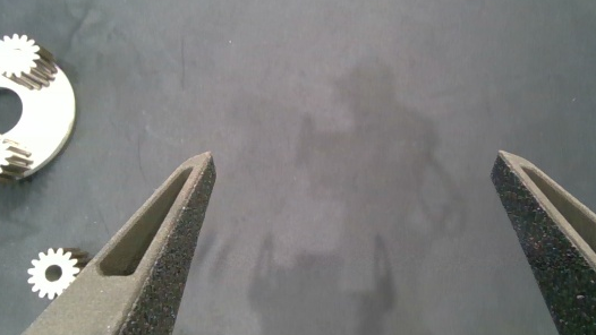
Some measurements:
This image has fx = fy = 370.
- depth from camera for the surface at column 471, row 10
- Depth: 38.6 cm.
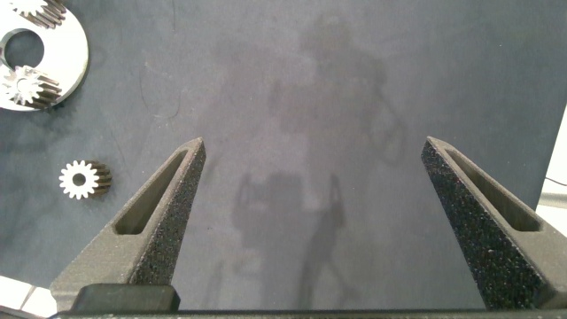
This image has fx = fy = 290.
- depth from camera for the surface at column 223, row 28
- Depth: 34.3 cm.
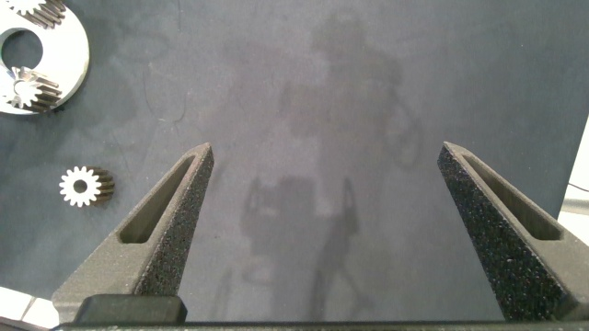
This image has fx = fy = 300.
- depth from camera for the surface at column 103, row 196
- Depth: 31.8 cm.
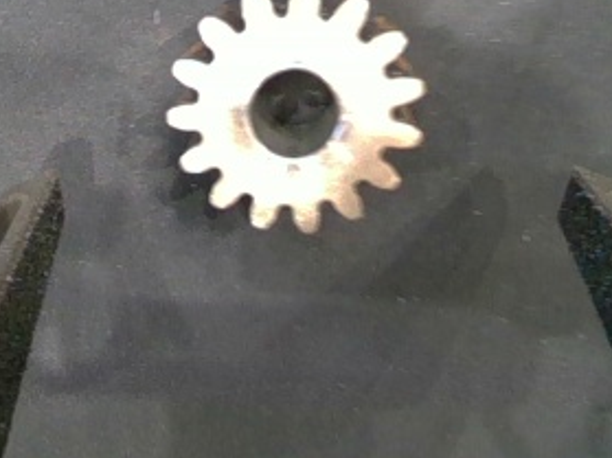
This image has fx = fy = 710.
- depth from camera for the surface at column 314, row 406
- Depth: 16.8 cm.
